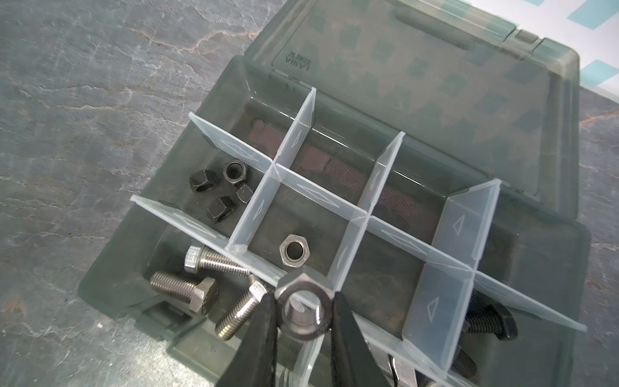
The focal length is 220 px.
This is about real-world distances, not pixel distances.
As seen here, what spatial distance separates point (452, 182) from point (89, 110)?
13.86 inches

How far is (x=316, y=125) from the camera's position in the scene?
21.0cm

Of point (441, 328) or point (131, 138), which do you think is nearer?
point (441, 328)

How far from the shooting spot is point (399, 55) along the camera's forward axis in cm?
24.0

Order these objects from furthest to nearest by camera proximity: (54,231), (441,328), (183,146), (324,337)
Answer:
(54,231) > (183,146) > (441,328) > (324,337)

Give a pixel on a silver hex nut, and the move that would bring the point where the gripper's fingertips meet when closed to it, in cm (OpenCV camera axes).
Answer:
(303,314), offset (0.1, -0.6, -1.5)

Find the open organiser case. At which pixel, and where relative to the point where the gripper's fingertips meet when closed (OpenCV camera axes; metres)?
[110, 268], offset (-0.132, 0.003, 0.054)

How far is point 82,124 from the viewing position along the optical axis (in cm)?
21.7

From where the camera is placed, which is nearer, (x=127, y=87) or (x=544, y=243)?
(x=544, y=243)

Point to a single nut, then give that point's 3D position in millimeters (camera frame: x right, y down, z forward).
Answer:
(294,251), at (-9, 53, 188)

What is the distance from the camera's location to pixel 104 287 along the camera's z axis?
14.7 centimetres

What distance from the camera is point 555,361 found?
138mm

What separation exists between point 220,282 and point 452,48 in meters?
0.330

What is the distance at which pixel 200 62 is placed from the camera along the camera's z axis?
0.776ft

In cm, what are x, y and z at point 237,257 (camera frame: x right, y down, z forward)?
(-4.2, 4.2, 13.6)

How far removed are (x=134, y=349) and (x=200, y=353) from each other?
0.079 m

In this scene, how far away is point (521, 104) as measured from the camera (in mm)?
231

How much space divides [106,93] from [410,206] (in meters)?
0.324

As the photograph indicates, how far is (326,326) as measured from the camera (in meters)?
0.073

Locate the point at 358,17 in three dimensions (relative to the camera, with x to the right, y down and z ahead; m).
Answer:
(0.063, -0.182, 0.252)
